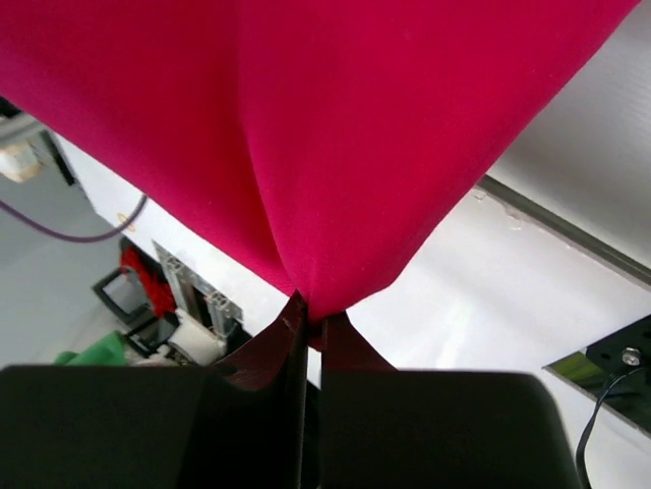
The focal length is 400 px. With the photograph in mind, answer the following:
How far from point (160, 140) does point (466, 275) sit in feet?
0.85

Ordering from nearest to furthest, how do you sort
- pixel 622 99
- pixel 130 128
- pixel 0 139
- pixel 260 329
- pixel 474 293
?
pixel 130 128, pixel 622 99, pixel 474 293, pixel 0 139, pixel 260 329

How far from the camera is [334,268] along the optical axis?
13.0cm

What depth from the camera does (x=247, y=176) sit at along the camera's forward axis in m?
0.15

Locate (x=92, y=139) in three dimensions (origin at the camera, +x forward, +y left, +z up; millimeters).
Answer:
(150, 92, 39)

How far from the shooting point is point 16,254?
6.304 feet

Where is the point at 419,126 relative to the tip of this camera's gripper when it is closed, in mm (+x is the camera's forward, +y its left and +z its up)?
(1, -38, 62)

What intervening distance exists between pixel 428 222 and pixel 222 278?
605 millimetres

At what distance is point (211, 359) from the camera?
34.72 inches

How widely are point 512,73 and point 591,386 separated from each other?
0.29m

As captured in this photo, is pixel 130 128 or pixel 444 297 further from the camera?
pixel 444 297

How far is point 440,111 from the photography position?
5.96 inches

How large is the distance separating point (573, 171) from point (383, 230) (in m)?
0.15

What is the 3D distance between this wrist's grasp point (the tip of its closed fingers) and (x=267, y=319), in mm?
574

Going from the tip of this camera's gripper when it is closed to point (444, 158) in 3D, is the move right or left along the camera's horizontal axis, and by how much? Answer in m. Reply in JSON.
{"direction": "right", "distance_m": 0.047}

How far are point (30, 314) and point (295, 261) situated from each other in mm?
2184

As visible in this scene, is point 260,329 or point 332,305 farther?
point 260,329

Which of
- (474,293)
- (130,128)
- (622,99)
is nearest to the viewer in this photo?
(130,128)

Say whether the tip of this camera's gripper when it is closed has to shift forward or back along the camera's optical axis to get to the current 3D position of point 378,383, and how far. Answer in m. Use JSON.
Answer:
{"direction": "back", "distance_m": 0.116}

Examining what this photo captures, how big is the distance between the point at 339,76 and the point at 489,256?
0.659 feet

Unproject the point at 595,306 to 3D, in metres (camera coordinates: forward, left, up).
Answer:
(0.271, -0.179, -0.044)

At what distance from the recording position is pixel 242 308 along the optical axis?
0.74m

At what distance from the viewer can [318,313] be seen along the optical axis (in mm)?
113

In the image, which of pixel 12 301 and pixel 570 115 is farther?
pixel 12 301

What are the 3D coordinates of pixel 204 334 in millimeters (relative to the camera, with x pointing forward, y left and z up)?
(902, 294, -211)

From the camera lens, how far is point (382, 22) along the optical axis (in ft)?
0.49

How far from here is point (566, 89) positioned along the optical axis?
0.670 feet
